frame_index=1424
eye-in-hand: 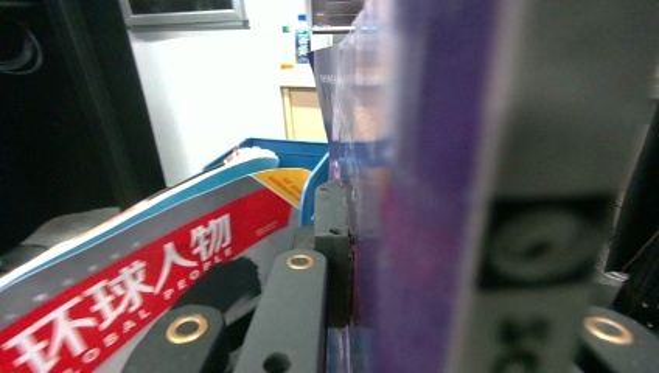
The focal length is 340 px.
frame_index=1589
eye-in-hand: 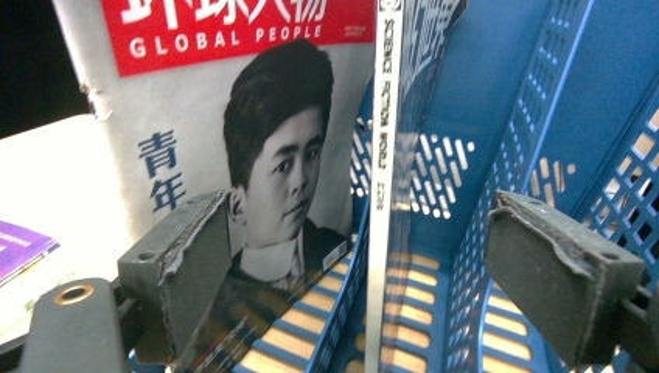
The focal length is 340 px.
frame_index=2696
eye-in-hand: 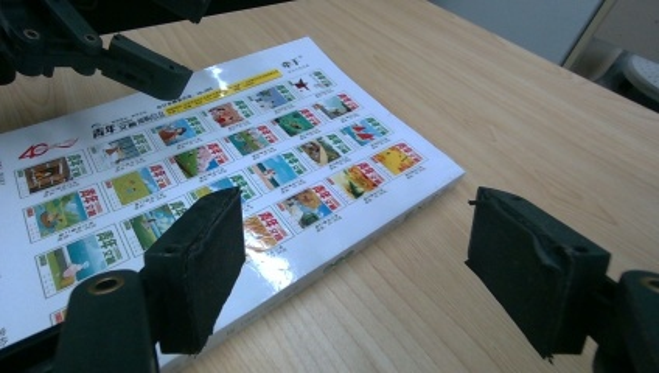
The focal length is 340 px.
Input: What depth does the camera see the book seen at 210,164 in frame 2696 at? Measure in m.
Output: I'd estimate 0.209 m.
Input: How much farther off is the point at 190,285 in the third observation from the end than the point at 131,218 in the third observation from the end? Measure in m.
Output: I'd say 0.039 m.
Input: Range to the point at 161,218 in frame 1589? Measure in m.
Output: Approximately 0.150 m.
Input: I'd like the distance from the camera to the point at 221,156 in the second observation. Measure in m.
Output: 0.174 m.
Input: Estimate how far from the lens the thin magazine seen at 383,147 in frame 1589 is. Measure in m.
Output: Looks like 0.108 m.
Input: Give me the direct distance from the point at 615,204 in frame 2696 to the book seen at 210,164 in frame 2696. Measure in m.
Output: Around 0.283 m, point to point.
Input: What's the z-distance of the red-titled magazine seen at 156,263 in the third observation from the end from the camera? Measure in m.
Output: 0.190 m.
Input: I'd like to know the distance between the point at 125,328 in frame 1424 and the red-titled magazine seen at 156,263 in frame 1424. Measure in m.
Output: About 0.037 m, straight-line.
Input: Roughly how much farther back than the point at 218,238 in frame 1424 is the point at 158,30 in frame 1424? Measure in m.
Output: It's 1.280 m deeper.
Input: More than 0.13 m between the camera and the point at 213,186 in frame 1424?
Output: yep
